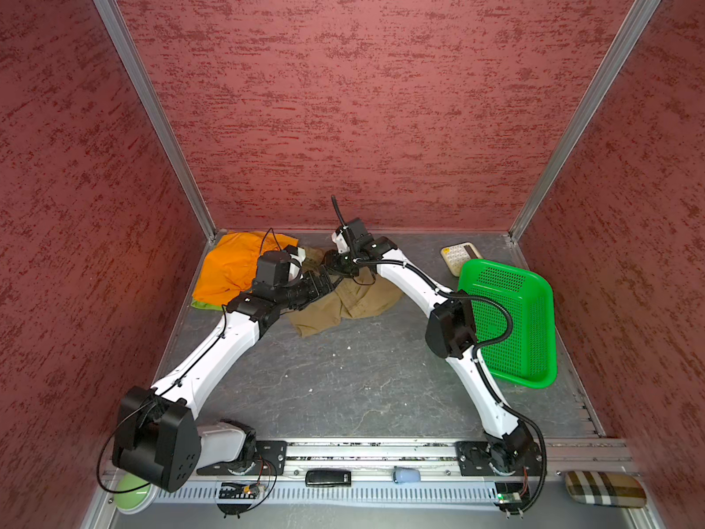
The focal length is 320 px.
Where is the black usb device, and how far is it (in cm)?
(314, 477), 69.2 cm
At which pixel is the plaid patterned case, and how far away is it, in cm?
(607, 488), 68.6 cm
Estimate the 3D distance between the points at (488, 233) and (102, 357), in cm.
127.3
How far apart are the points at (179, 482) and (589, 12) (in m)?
1.232
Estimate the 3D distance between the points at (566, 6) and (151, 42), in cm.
99.9
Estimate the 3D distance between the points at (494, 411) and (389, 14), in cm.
90.8
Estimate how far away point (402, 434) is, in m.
0.788
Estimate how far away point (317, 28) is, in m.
0.758
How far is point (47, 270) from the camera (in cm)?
59.3
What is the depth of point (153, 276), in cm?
91.6
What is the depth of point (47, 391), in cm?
59.3
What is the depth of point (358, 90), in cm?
87.0
